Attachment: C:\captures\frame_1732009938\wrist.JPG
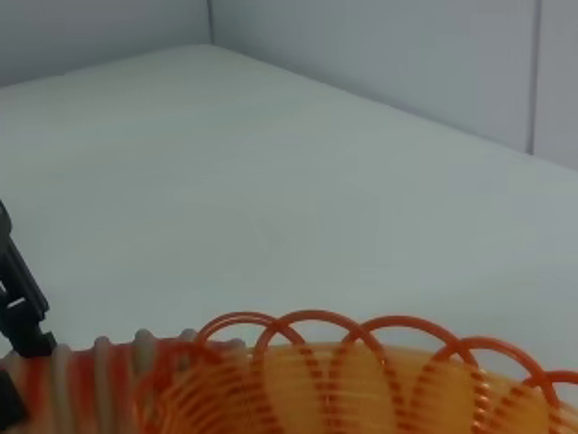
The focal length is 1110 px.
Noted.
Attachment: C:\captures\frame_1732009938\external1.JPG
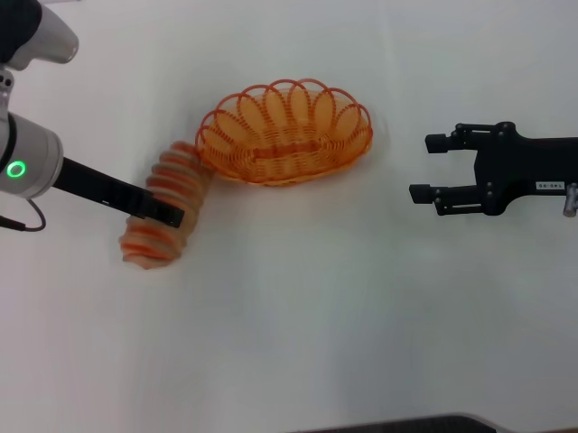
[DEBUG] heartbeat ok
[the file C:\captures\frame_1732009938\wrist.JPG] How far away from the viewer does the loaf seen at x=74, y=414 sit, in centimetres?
40.4 cm.
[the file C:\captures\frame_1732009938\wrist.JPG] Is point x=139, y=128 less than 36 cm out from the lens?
No.
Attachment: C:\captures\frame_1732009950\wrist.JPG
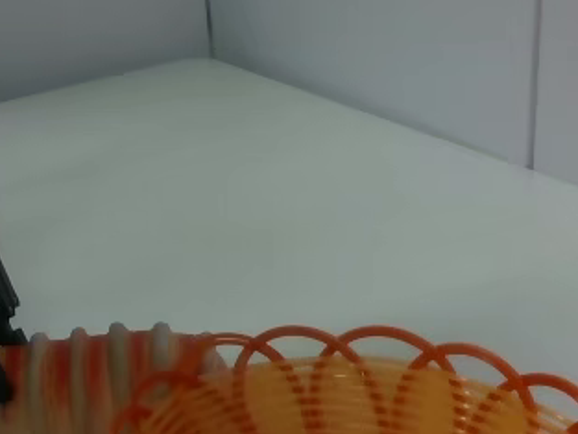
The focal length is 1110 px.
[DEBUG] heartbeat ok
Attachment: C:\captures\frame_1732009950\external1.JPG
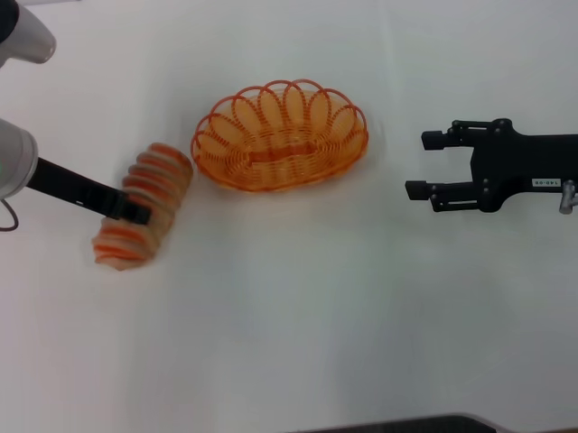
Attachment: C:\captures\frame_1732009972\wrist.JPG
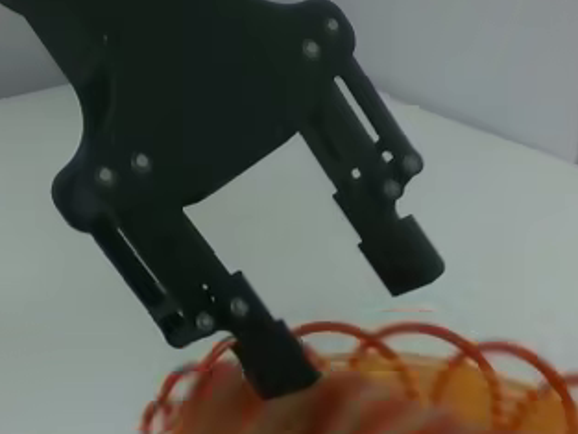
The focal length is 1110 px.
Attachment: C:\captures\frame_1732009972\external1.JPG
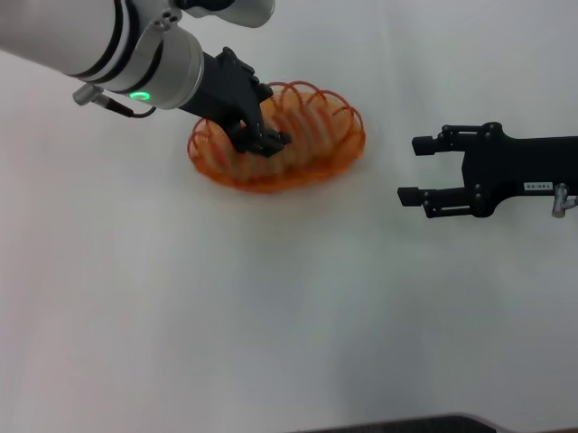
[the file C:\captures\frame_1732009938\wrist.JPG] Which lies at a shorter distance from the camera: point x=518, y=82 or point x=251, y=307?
Point x=251, y=307.
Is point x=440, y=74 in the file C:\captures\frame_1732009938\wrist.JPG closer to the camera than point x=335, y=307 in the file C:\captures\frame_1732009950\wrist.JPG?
No.
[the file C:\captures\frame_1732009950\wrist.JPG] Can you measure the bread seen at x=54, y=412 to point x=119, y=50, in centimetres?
62.7 cm.
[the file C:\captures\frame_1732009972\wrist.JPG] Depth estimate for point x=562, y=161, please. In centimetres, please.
69.8 cm.
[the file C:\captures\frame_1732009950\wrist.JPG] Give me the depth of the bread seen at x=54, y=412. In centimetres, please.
42.2 cm.
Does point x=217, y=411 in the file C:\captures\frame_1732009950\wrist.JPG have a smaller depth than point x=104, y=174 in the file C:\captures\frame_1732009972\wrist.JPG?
No.
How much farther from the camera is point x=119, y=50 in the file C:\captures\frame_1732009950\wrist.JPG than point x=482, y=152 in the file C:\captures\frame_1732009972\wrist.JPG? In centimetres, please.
27.6 cm.
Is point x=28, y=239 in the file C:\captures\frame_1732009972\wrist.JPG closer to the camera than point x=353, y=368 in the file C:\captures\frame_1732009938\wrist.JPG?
No.
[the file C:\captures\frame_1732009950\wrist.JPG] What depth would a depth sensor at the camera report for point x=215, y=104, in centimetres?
90.0 cm.
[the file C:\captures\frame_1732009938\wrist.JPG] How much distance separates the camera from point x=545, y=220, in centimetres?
62.6 cm.
